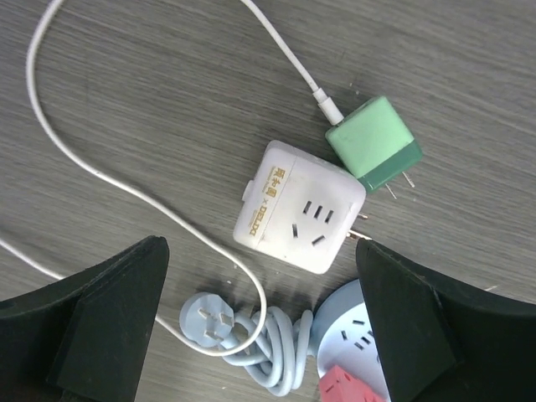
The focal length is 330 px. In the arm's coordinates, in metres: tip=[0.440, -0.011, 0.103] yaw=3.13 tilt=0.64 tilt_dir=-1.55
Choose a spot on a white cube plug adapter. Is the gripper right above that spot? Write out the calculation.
White cube plug adapter: pixel (304, 201)
Going straight down, the gripper lands at: (263, 225)
Offset right in the image ≈ 0.021 m
Offset up in the image ≈ 0.014 m
Image right, in the arm's axes = (cos(yaw), sin(yaw)) = (cos(3.13), sin(3.13)) = (-1.000, 0.012)
Image up, in the arm's axes = (-sin(yaw), cos(yaw)) = (-0.012, -1.000)
Move = offset right * image right + offset up * image up = 0.021 * (-1.000, 0.012) + 0.014 * (-0.012, -1.000) = (-0.021, -0.014) m
New position = tip + move = (0.440, -0.011) + (-0.021, -0.014) = (0.419, -0.025) m
Distance to move = sqrt((-0.021)^2 + (-0.014)^2) = 0.025 m
Lined up (within 0.02 m)? 0.025 >= 0.02, so no
